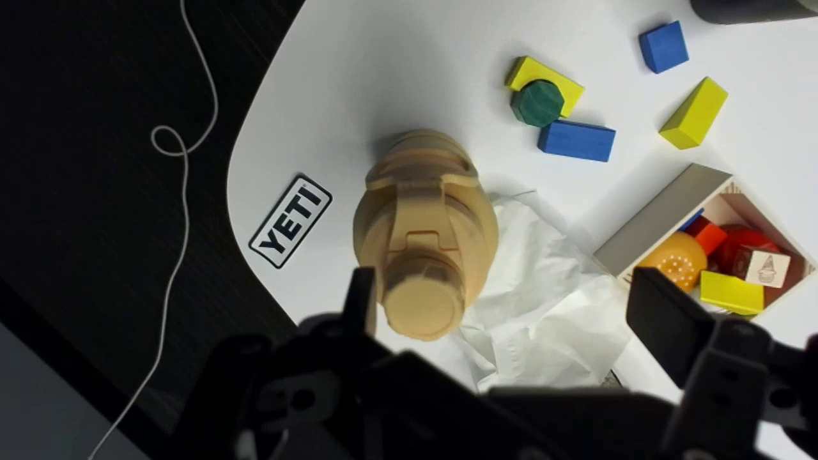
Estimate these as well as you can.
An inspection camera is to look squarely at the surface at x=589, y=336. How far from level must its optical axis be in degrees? 61 degrees
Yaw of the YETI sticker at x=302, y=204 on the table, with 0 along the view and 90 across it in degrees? 34 degrees
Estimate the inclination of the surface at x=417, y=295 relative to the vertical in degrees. 89 degrees
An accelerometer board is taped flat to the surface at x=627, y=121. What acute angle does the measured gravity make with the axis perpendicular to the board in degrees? 0 degrees
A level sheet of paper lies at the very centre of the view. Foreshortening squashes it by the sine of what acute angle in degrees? 71 degrees
